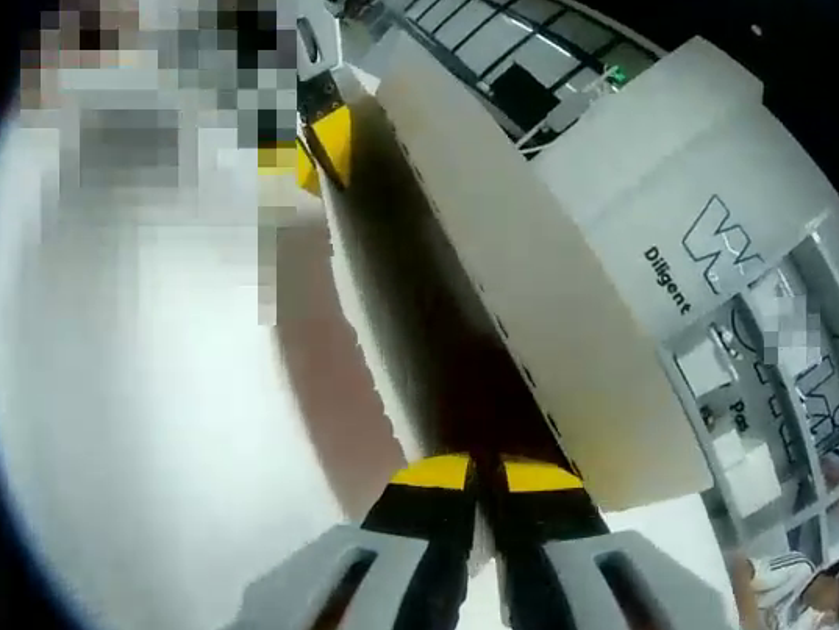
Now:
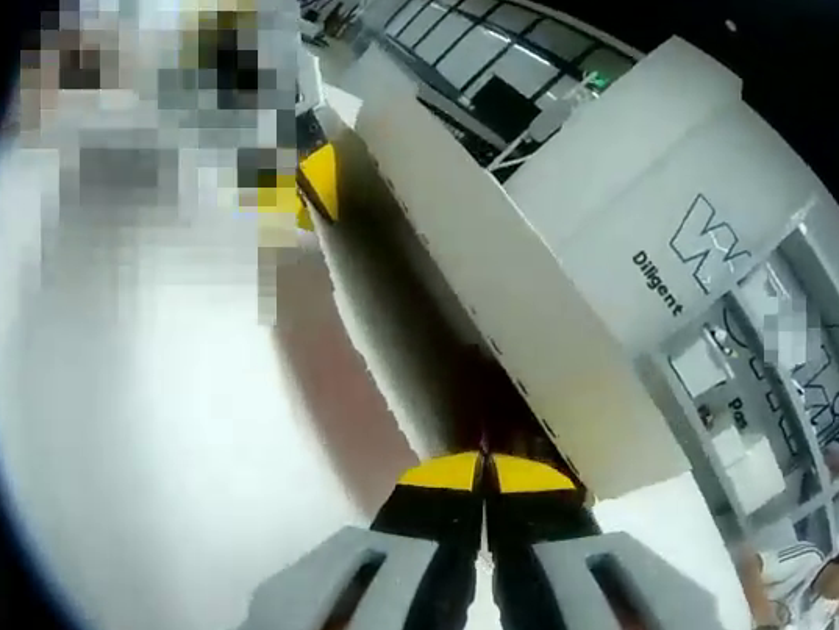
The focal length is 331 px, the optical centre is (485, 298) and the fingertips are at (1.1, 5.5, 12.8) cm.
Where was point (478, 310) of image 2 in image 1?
[488, 287]
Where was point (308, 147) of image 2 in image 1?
[322, 109]
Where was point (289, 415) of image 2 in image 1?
[282, 401]
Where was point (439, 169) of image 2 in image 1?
[463, 137]
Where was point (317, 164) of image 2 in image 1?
[331, 127]
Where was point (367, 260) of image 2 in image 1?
[374, 227]
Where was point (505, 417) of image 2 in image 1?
[507, 414]
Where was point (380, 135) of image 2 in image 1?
[400, 99]
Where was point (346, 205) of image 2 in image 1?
[358, 170]
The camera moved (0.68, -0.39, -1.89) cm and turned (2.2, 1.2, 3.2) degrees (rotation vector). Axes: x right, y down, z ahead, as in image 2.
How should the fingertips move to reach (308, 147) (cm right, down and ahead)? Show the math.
Match in image 1: (322, 109)
Lens distortion: too large to triangulate
Estimated depth ≈ 14.2 cm
Right of the camera ≈ -9.3 cm
Down from the camera ≈ -7.9 cm
Offset = (right, down, depth) - fingertips = (-9.3, -7.9, 14.2) - (1.1, 5.5, 12.8) = (-10.4, -13.4, 1.4) cm
Between the fingers? no
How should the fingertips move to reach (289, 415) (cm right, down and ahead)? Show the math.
Match in image 1: (282, 401)
Lens distortion: too large to triangulate
Estimated depth ≈ 14.1 cm
Right of the camera ≈ -10.1 cm
Down from the camera ≈ 6.0 cm
Offset = (right, down, depth) - fingertips = (-10.1, 6.0, 14.1) - (1.1, 5.5, 12.8) = (-11.2, 0.5, 1.3) cm
Between the fingers? no
